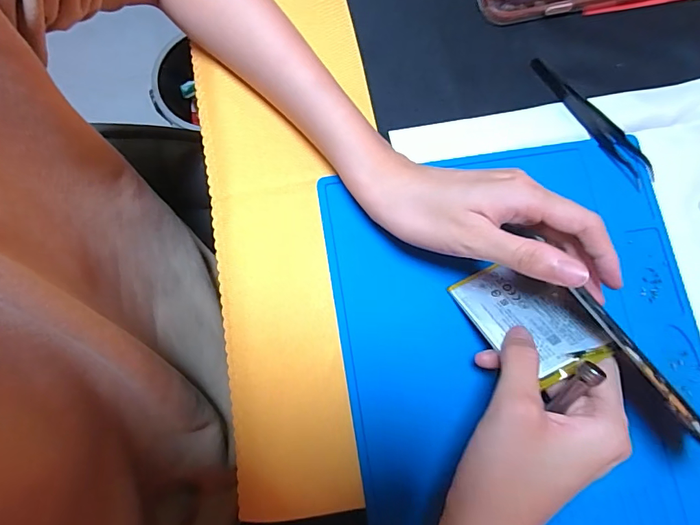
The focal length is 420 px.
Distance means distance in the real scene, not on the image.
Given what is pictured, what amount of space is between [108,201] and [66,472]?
182 mm

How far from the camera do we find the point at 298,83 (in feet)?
0.845

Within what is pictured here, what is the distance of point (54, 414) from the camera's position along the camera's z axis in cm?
22.6

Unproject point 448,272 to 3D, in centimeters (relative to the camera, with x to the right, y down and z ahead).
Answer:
(6.4, 0.7, 29.0)

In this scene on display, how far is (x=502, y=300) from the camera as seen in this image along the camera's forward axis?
10.70 inches

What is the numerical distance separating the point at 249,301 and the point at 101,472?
0.499 ft

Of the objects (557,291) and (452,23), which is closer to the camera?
(557,291)

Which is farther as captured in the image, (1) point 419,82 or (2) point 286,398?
(1) point 419,82

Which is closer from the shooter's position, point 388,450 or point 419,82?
point 388,450

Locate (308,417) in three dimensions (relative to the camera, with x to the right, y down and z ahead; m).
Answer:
(-0.027, 0.100, 0.270)

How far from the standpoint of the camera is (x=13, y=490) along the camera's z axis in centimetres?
18.2

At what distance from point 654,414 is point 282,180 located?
0.916ft

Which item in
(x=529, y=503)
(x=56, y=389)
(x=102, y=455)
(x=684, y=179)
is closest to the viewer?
(x=529, y=503)

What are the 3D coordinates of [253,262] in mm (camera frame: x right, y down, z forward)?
(-67, 0, 285)

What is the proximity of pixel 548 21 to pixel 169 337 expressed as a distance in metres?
0.391

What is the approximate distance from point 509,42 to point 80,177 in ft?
1.070

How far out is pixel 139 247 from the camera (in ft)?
1.090

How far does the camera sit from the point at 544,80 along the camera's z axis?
1.056 ft

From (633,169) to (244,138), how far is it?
0.900 ft

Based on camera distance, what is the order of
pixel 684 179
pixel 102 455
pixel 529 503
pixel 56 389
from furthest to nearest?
pixel 684 179
pixel 102 455
pixel 56 389
pixel 529 503

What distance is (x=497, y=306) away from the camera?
0.888 feet

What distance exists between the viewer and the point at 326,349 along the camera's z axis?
27.6cm

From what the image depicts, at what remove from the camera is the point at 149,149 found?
1.500 ft
